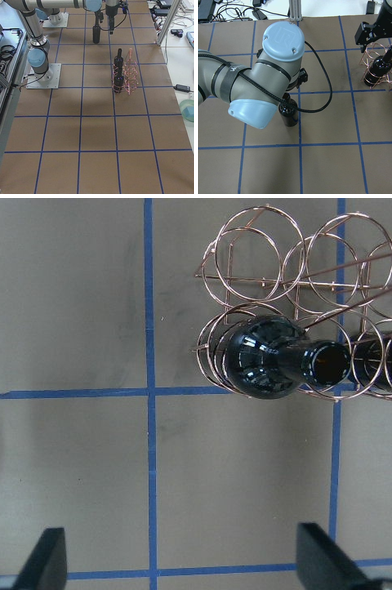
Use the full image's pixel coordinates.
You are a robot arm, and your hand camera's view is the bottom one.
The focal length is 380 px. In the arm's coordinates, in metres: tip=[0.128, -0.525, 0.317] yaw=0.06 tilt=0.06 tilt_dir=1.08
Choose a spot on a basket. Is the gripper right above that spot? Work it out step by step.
Basket: at (279, 247)
Where the gripper would land: (152, 429)
Gap right in the picture: about 0.158 m
Gap up in the picture: about 0.224 m
Picture right, in the arm's axes = (cos(yaw), sin(yaw)) = (cos(0.06), sin(0.06)) = (0.998, 0.060)
Picture up, in the arm's axes = (-sin(yaw), cos(yaw)) = (-0.060, 0.998)
Move = gap right * picture right + gap up * picture up = 0.158 * (0.998, 0.060) + 0.224 * (-0.060, 0.998) = (0.144, 0.233) m
New position = tip + move = (0.128, -0.525) + (0.144, 0.233) = (0.272, -0.292) m
Length of the move = sqrt(0.144^2 + 0.233^2) = 0.274 m
Lined up (within 0.02 m)? 0.274 >= 0.02, so no
